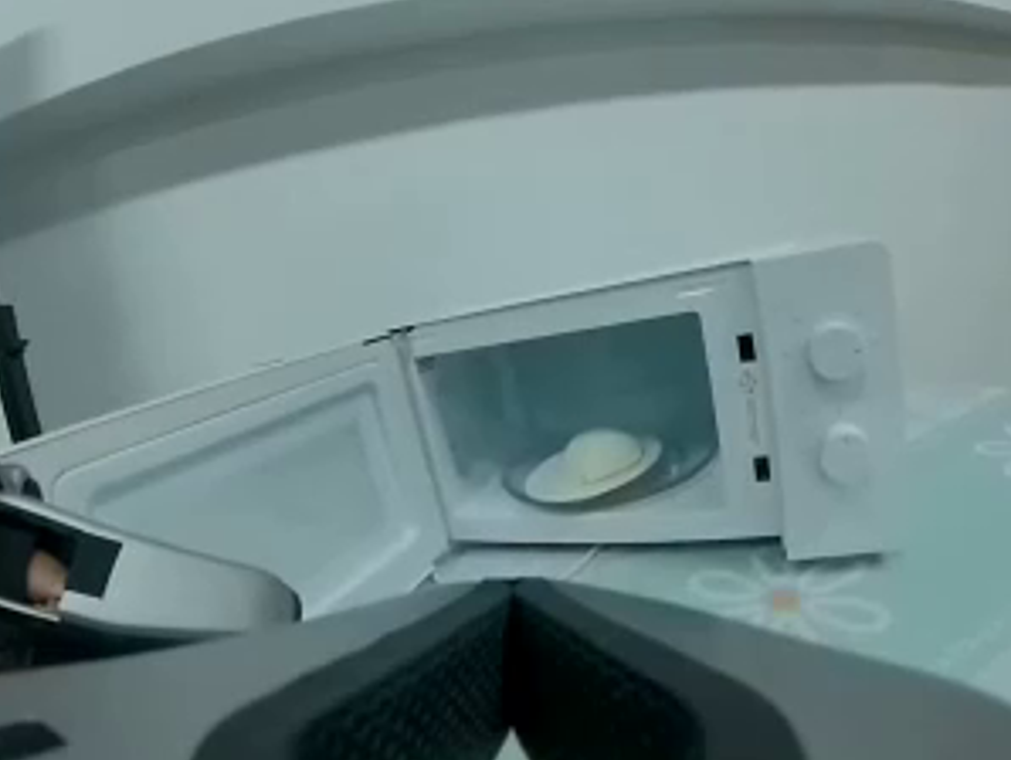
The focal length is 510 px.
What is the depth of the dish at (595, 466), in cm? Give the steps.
True span ~ 14.1 cm
Opposite edges: (529, 497), (647, 437)
Span in pixels = sqrt((647 - 529)**2 + (497 - 437)**2) = 132 px
Depth = focal length * true span / span in pixels = 510 * 14.1 / 132 = 54.5 cm
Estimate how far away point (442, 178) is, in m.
0.871
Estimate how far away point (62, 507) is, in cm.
23.4
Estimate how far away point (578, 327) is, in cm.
44.2
